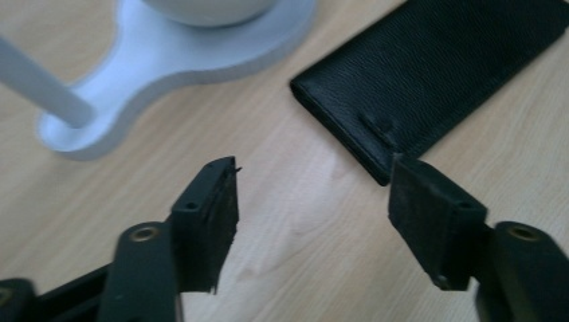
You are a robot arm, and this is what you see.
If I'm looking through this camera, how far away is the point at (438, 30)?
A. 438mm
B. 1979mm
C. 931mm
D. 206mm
D
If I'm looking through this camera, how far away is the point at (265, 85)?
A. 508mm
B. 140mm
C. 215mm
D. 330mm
C
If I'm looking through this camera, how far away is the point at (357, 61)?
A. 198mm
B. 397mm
A
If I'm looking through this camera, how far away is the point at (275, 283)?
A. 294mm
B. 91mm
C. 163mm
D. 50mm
C
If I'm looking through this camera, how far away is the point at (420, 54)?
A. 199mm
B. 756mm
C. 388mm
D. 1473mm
A
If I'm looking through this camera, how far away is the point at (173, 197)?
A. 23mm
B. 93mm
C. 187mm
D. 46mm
C
